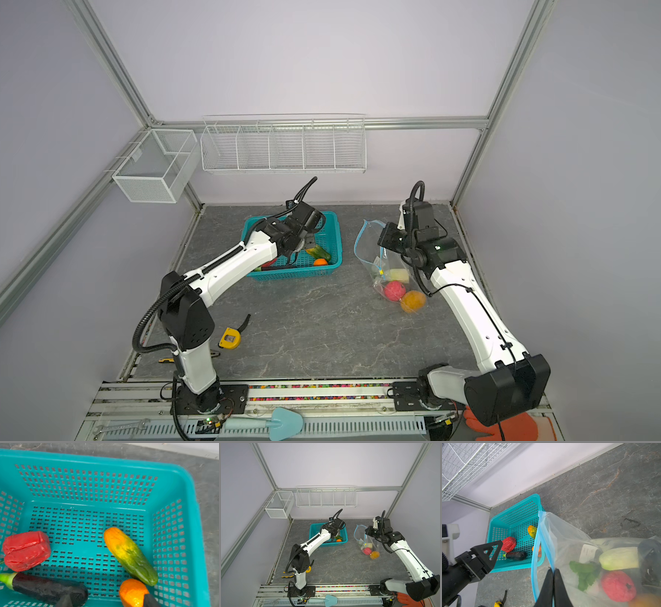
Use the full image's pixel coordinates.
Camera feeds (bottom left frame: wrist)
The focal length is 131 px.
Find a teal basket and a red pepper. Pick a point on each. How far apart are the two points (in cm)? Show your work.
Teal basket: pixel (87, 457), depth ≈ 21.7 cm
Red pepper: pixel (26, 551), depth ≈ 22.5 cm
Difference across the image ≈ 18.0 cm
Depth difference = 22.5 - 21.7 = 0.8 cm
Distance = √(difference across the image² + depth difference²) = √(18.0² + 0.8²) = 18.0 cm
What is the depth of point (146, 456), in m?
0.35
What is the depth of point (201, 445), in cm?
36.6
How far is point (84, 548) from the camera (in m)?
0.28
